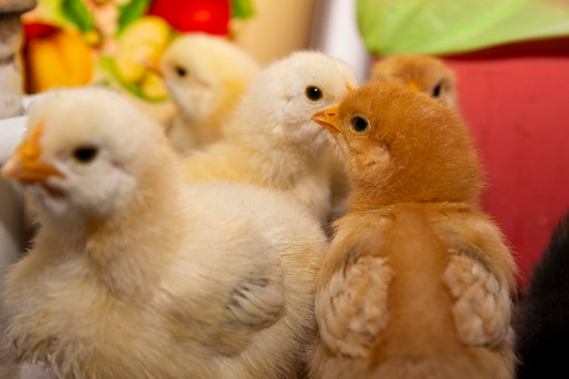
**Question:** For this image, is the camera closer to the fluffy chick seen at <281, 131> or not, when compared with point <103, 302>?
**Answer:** no

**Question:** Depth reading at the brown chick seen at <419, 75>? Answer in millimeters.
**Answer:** 300

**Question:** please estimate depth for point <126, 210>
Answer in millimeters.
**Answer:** 199

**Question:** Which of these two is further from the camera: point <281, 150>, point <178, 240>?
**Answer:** point <281, 150>

